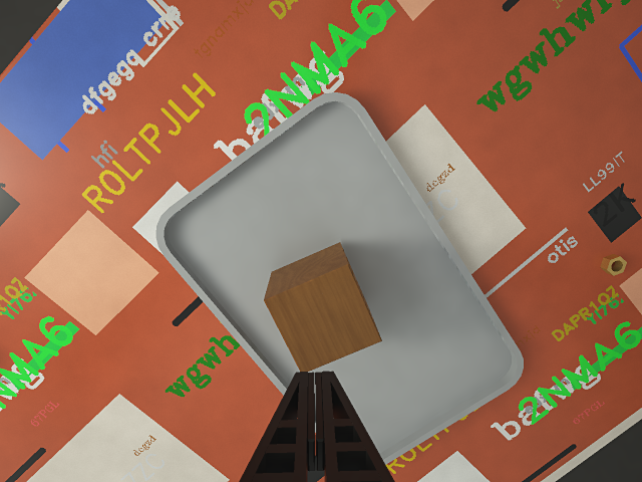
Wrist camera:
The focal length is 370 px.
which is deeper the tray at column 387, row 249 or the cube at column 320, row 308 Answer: The tray.
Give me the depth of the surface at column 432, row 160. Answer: Around 9.9 inches.
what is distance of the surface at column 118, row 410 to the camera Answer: Around 11.3 inches.
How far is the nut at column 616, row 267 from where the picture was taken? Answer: Around 10.7 inches.
